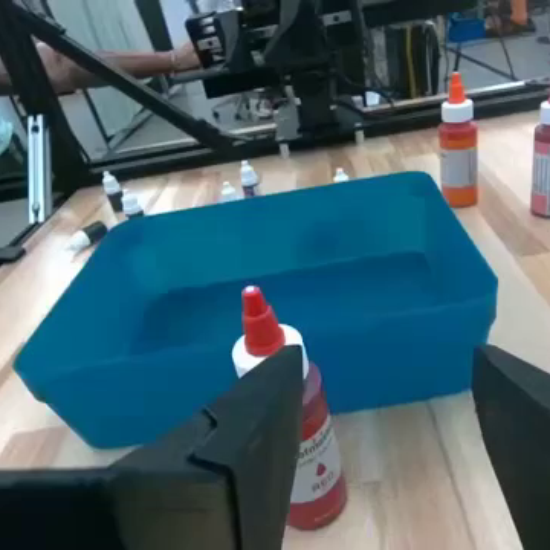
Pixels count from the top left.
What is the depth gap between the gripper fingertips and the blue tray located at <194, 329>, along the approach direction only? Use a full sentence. The blue tray located at <194, 329> lies ahead of the gripper tips, along the gripper axis, by 0.240 meters.
